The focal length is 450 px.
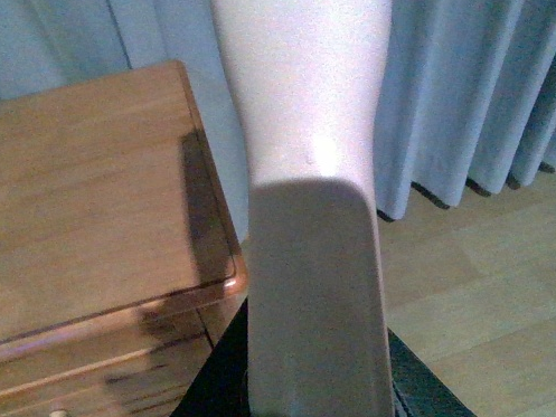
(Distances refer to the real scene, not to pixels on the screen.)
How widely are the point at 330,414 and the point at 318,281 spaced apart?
0.065 feet

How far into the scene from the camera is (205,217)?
46.4cm

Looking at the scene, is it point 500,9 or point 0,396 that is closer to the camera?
point 0,396

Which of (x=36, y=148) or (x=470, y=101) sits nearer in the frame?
(x=36, y=148)

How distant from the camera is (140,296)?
0.40m

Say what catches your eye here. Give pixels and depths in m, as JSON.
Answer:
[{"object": "wooden nightstand", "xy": [41, 227], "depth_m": 0.475}, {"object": "brush", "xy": [309, 160], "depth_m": 0.078}]

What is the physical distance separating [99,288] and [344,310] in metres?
0.39

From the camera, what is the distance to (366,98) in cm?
8.5

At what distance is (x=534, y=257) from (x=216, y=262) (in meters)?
0.82

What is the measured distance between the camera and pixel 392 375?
7.4cm

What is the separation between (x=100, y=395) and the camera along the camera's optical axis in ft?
1.60

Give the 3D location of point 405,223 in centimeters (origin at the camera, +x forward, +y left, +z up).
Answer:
(105.3, -29.8, -3.4)

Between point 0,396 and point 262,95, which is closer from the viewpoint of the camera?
point 262,95

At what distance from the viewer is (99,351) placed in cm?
43.4

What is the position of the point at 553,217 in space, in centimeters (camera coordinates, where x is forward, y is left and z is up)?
(104.0, -63.5, -2.1)

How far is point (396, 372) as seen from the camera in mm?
75

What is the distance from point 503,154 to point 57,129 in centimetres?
87.2

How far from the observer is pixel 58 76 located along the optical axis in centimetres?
65.3
